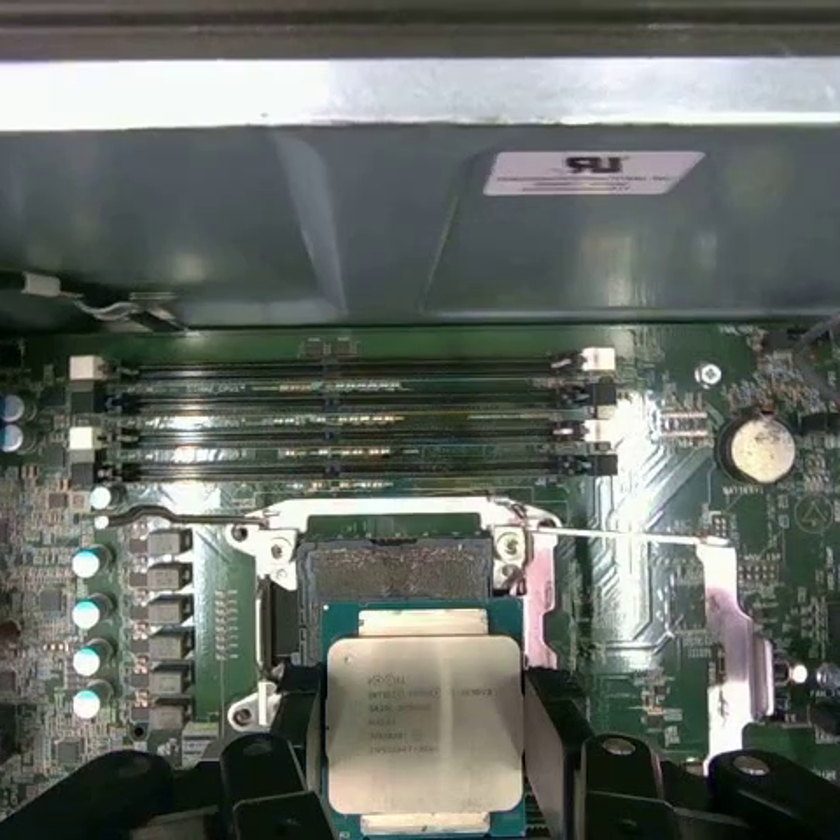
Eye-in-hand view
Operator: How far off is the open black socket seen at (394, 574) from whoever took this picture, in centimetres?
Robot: 21.1cm
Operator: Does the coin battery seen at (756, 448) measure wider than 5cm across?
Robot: No
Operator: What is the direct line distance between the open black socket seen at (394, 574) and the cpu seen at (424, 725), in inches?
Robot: 2.5in
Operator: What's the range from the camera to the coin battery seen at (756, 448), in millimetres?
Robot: 211mm
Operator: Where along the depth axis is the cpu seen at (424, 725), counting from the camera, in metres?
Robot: 0.152m
